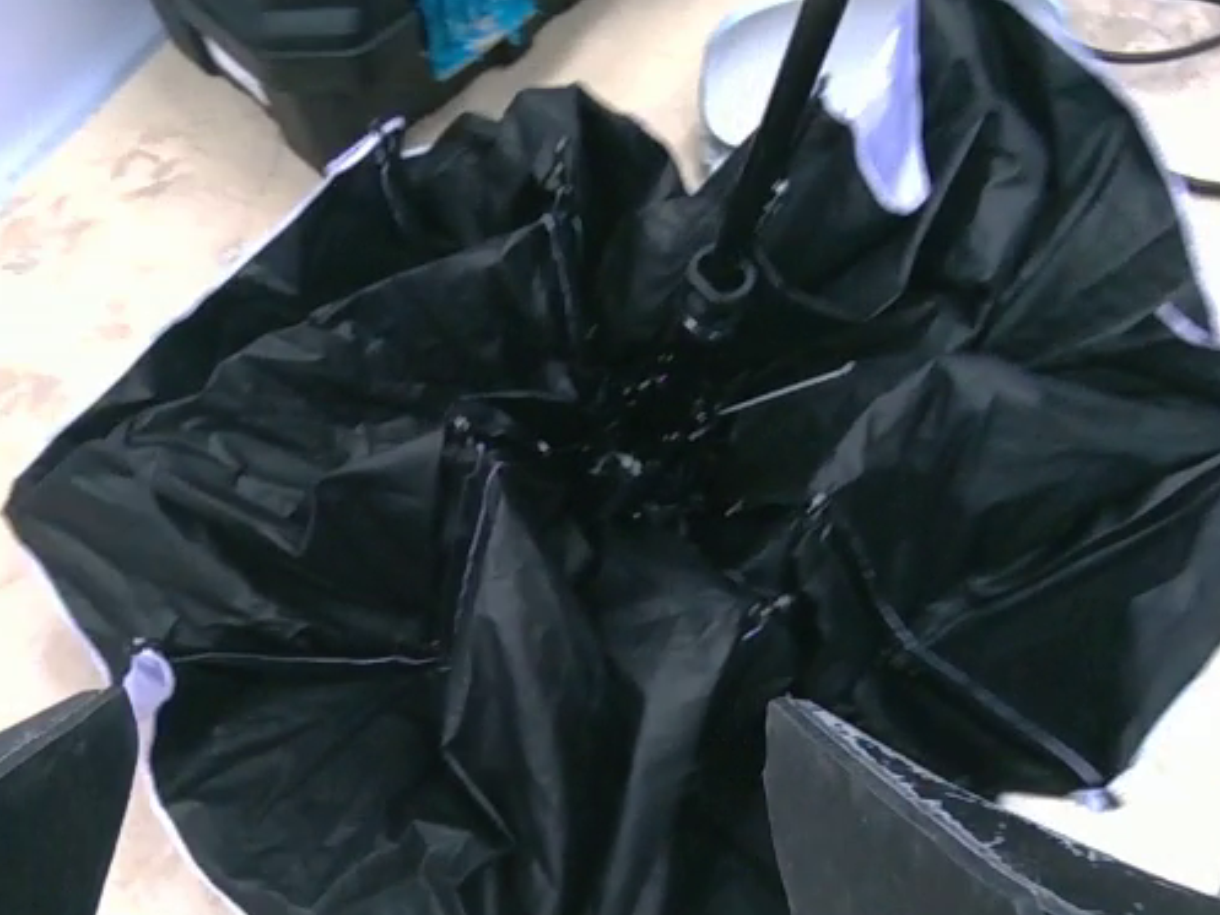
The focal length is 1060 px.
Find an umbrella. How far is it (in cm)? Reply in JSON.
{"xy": [602, 455], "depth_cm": 39.9}
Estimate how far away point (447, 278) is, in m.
0.397
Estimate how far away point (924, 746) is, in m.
0.350
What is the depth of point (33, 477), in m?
0.423
